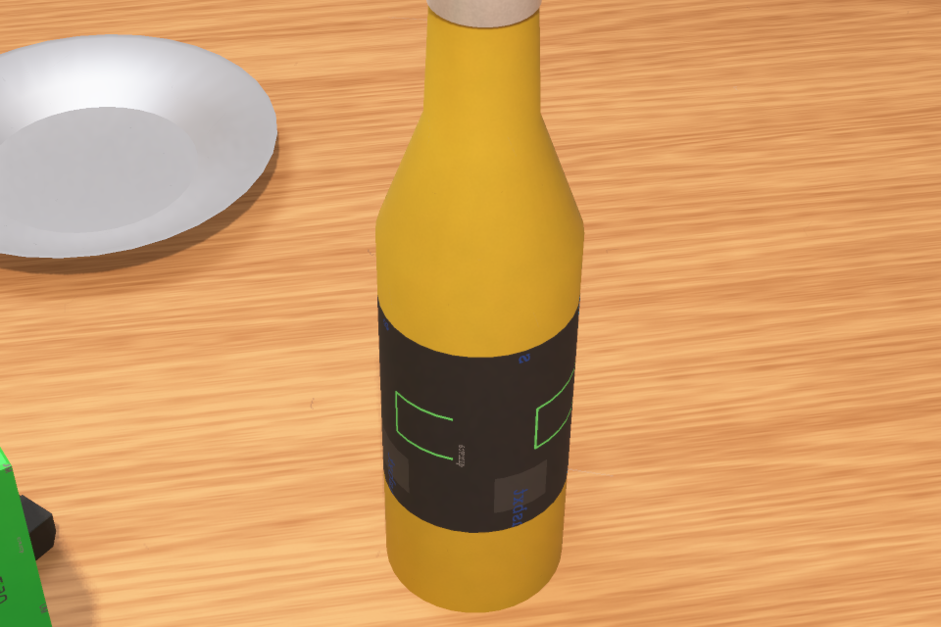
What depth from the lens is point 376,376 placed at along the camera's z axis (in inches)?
24.88

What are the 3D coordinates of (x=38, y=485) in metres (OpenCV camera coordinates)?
(-0.152, 0.061, 0.589)

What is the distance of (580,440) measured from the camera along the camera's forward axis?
23.94 inches

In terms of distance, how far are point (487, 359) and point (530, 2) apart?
10.6 centimetres

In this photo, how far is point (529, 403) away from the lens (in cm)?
49.0

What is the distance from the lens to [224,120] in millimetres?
736

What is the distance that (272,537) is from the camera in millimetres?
572

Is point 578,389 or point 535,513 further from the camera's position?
point 578,389

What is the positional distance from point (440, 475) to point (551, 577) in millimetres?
74

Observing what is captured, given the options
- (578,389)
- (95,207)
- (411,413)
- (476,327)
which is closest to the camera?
(476,327)

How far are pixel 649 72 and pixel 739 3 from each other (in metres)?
0.081

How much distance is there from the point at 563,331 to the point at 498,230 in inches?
1.82

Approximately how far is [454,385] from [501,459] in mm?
34

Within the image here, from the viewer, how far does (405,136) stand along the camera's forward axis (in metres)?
0.748

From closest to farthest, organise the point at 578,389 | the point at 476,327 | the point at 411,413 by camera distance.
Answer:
the point at 476,327 → the point at 411,413 → the point at 578,389

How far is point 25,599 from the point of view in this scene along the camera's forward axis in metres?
0.412

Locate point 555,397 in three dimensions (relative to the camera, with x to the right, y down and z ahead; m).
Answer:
(0.025, 0.025, 0.498)

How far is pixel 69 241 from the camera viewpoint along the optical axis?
0.673 metres

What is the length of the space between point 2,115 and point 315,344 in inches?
8.01

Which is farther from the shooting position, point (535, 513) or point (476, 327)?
point (535, 513)

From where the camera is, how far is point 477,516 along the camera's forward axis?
0.517 m

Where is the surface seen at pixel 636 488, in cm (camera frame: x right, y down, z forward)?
(5.9, 6.2, 59.1)

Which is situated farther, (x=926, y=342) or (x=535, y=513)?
(x=926, y=342)
